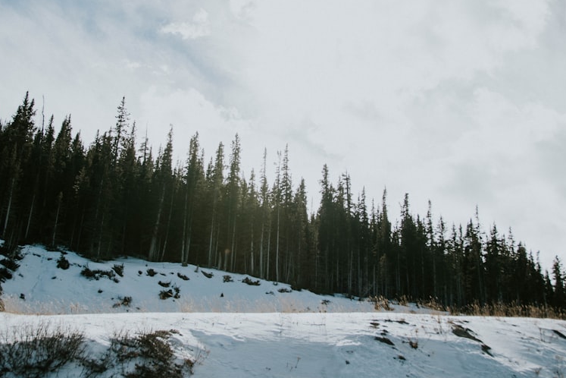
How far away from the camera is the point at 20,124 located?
150ft

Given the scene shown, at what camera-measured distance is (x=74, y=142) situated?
190ft

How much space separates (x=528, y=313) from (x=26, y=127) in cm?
5193

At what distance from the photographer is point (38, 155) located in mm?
45394

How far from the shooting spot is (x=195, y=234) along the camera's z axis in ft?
173

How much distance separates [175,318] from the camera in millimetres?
10192

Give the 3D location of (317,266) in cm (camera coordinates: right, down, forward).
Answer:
(518, 1197, 6109)

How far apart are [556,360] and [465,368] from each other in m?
3.05

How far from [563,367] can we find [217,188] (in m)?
46.3

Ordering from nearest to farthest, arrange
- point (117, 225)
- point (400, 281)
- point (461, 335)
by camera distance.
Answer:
1. point (461, 335)
2. point (117, 225)
3. point (400, 281)

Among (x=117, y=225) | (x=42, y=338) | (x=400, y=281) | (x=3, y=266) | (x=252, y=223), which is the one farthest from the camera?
(x=400, y=281)

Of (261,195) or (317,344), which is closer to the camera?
(317,344)

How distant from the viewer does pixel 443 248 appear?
68.4 m

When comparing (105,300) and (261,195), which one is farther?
(261,195)

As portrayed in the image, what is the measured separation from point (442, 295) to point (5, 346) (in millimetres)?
68753

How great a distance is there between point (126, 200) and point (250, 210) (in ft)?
56.1

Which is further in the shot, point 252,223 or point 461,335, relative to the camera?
point 252,223

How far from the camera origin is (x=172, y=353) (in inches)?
306

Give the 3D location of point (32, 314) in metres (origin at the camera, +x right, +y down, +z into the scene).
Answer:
(-6.81, 3.41, 10.40)

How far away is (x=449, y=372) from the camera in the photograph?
9249 millimetres

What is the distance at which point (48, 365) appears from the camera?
6.34 metres

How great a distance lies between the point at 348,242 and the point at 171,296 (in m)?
36.3

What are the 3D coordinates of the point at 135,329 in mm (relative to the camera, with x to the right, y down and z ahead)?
(-3194, 3004, 8369)
